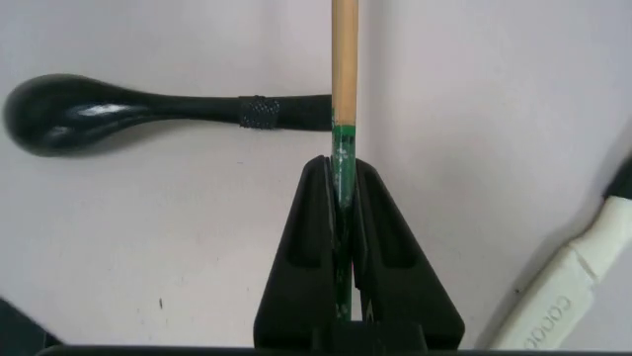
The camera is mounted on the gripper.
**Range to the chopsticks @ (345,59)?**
10.0 centimeters

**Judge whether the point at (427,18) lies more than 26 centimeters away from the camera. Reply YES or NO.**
NO

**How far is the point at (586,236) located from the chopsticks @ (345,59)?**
17.0 centimeters

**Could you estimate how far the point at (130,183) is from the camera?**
15.6 centimeters

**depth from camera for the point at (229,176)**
16.1 centimeters

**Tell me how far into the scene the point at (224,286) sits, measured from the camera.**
15.7 centimeters

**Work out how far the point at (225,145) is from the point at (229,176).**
1.6 centimeters

